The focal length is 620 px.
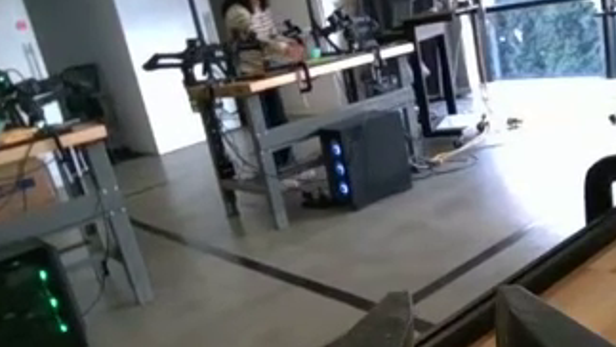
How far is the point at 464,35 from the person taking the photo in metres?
4.70

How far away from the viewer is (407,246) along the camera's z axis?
9.153 ft

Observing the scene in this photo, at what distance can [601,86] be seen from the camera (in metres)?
4.42

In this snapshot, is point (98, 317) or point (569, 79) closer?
point (98, 317)

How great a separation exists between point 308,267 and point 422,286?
0.65 meters

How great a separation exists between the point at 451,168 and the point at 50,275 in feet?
7.65

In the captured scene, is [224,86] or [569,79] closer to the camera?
[224,86]

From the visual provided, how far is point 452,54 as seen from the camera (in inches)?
182.81

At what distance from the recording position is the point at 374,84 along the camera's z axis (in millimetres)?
3836

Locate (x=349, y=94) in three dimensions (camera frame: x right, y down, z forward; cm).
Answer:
(27.0, -48.4, 383.6)

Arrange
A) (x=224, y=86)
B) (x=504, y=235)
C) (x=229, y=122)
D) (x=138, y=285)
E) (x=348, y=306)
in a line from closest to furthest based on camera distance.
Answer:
1. (x=348, y=306)
2. (x=504, y=235)
3. (x=138, y=285)
4. (x=224, y=86)
5. (x=229, y=122)

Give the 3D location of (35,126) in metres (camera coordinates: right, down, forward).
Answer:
(-0.966, -0.164, 2.380)

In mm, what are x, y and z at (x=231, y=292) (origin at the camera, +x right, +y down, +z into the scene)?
(-326, 527, 2768)

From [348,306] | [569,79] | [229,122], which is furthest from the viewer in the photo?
[569,79]

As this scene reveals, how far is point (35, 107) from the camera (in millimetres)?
2353

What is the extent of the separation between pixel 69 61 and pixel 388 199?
3.53 metres

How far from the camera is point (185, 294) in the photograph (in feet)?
9.43

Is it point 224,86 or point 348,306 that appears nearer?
point 348,306

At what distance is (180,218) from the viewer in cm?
415.1

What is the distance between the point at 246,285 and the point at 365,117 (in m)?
1.18

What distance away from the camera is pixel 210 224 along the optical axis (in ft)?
12.66

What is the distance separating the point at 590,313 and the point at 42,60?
19.289 ft

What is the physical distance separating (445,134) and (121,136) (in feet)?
10.32
